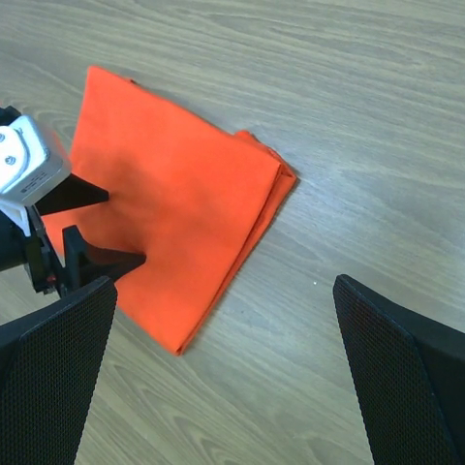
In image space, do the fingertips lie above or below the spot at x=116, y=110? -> Below
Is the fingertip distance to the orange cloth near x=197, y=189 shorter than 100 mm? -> No
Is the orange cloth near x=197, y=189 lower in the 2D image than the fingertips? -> No
